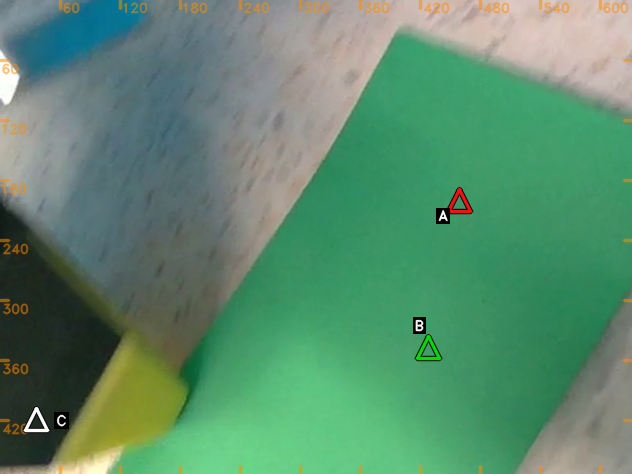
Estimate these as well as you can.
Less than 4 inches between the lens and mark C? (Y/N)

N

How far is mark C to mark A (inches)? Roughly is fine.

Just about 5 inches.

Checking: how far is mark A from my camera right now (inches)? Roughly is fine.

I'd say 7 inches.

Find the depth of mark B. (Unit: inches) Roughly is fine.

7 inches, roughly.

